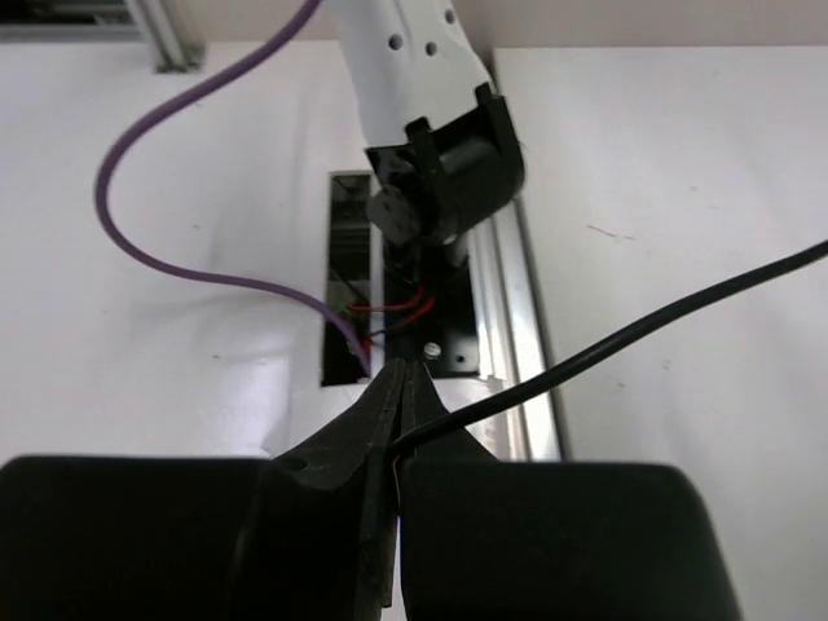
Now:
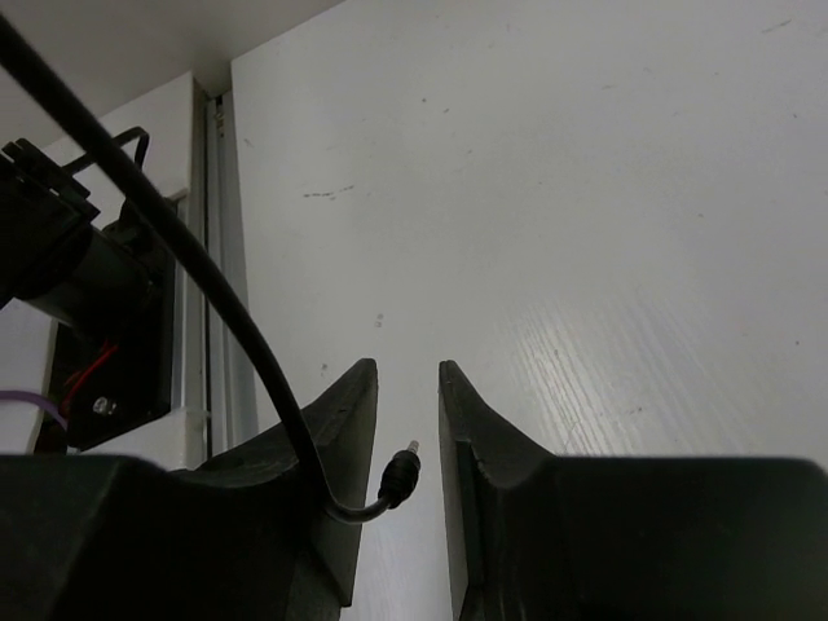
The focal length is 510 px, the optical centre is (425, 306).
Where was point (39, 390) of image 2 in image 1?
[321, 298]
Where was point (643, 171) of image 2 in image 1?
out of view
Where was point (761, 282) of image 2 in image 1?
out of view
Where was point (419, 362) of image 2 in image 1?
[701, 410]
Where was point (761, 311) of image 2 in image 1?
out of view
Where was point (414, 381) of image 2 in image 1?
[698, 423]
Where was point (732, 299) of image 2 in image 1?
out of view
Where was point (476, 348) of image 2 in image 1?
[745, 415]
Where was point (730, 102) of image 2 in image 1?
out of view
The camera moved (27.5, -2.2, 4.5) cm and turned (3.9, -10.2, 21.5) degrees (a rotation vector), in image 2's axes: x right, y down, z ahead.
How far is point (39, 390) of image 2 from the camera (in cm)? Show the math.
Match in image 1: (321, 298)
Lens distortion: small
Without the rotation = (321, 298) rotated by (-3.9, 10.2, -21.5) degrees = (422, 353)
Shift in x = 422 - 39 = 383 px
Pixels from centre = 422 - 425 = -3 px
Depth = (focal length * move right - pixels from centre * move ahead) / shift = (510 * 27.5 - (-3) * 4.5) / 383 = (14025 - (-13.5)) / 383 = 14038.5 / 383 = 36.7 cm
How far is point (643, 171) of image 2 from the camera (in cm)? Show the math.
Match in image 1: out of view, so can't triangulate
Estimated depth ≈ 28.2 cm
